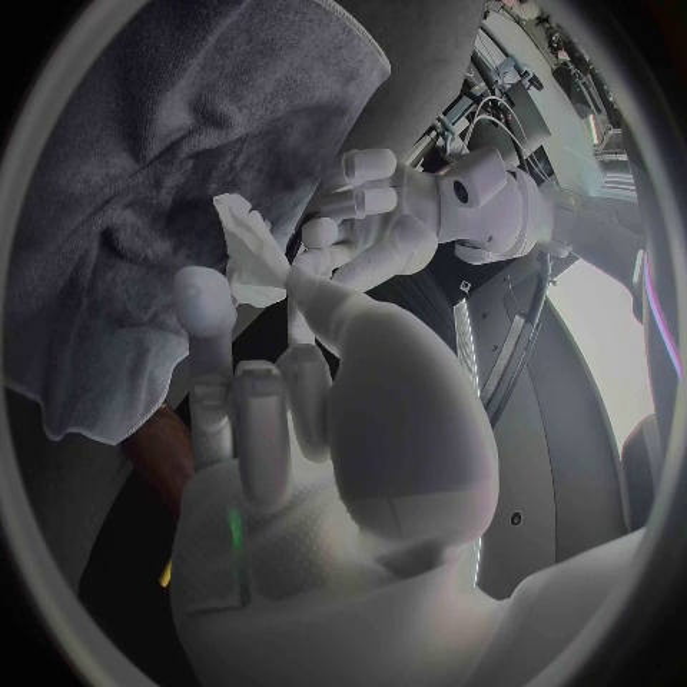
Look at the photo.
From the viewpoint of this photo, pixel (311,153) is 152 mm away.
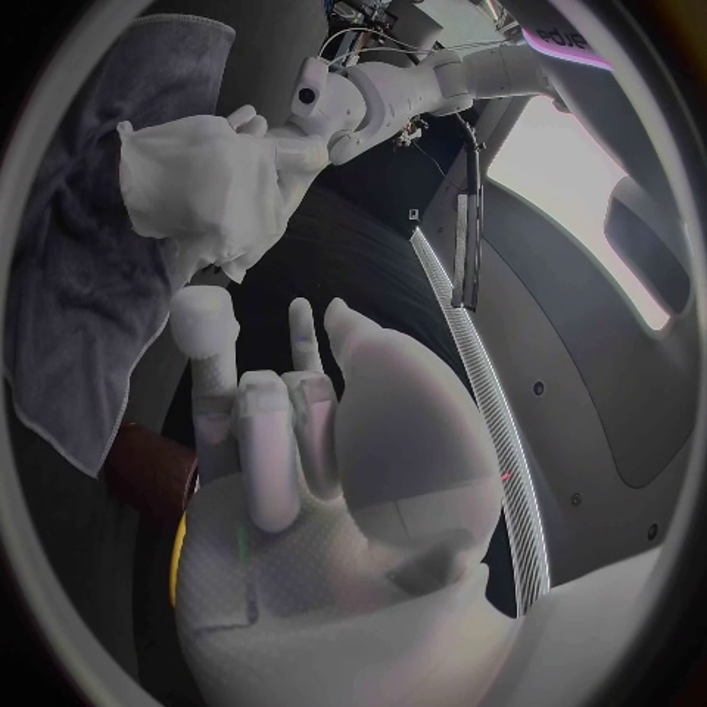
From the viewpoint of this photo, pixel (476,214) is 556 mm away.
